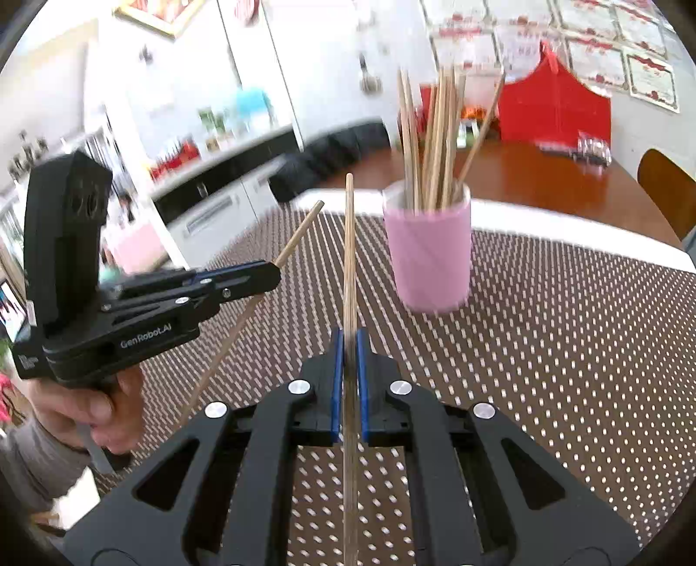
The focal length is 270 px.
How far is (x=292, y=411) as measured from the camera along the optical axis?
7.0 cm

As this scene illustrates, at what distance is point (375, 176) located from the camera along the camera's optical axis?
62.7cm

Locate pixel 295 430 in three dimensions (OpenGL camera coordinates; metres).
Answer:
(-0.015, -0.045, -0.064)

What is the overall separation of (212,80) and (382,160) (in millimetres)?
1283

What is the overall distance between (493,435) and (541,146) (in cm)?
89.5

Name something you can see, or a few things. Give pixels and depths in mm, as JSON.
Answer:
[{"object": "brown white-dotted tablecloth", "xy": [566, 348], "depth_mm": 175}]

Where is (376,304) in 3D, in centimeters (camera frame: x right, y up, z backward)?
(3.0, -3.7, -28.7)

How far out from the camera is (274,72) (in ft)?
3.86

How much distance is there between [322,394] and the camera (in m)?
0.08

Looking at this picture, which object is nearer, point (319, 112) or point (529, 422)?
point (529, 422)

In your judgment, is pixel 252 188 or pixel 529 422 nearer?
pixel 529 422

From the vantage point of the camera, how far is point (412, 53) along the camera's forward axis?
0.82 m

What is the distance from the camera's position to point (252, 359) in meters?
0.26

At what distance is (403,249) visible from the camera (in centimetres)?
23.1

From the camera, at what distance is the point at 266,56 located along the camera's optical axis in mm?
1119

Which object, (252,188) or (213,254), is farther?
(252,188)

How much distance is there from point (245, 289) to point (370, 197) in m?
0.41

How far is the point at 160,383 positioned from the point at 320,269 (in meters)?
0.27
